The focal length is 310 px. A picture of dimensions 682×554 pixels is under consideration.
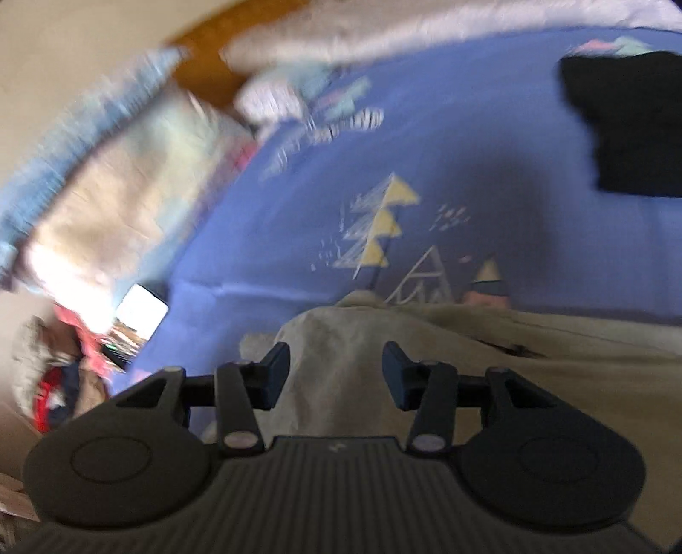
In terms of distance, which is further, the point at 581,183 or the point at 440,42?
the point at 440,42

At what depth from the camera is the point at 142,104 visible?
0.545 metres

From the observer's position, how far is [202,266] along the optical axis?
0.471 metres

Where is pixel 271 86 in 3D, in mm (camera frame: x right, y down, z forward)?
(-160, -467, 689)

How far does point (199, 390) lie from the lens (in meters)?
0.084

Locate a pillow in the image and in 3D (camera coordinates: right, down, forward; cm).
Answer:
(119, 179), at (-43.6, -18.8, 51.6)

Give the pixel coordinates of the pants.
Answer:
(341, 341)

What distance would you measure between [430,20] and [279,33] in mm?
529

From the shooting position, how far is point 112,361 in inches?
18.93

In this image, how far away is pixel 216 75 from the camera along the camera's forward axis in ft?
3.000

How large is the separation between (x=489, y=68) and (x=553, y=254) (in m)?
0.348

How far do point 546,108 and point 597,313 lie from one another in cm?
25.0

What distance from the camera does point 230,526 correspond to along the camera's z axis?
34 millimetres

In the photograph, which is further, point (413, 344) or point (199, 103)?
point (199, 103)

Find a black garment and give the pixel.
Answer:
(631, 128)

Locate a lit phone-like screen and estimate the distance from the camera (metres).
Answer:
(141, 313), 0.488 metres

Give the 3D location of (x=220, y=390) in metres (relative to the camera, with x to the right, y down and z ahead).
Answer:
(-0.030, 0.031, 0.076)

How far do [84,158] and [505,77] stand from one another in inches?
29.53

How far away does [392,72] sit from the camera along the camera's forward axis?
525mm

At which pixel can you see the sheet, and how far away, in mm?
(264, 256), 383 mm

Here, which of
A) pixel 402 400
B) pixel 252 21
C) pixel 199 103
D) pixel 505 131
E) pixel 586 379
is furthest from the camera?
pixel 252 21

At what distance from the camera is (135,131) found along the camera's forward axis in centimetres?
53.8
